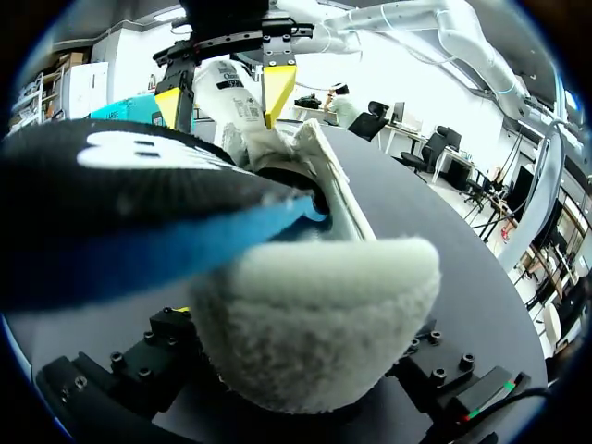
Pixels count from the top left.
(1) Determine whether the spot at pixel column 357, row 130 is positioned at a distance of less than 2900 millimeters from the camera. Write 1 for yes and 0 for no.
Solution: 1
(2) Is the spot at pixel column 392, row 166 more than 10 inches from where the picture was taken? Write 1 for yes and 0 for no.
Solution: 1
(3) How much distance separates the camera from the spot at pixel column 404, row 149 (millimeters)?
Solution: 3033 millimeters
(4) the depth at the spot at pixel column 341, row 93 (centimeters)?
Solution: 198.2 centimeters
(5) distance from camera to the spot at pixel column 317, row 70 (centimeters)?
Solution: 226.4 centimeters
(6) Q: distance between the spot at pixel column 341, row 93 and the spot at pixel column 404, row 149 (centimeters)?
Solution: 182.6 centimeters
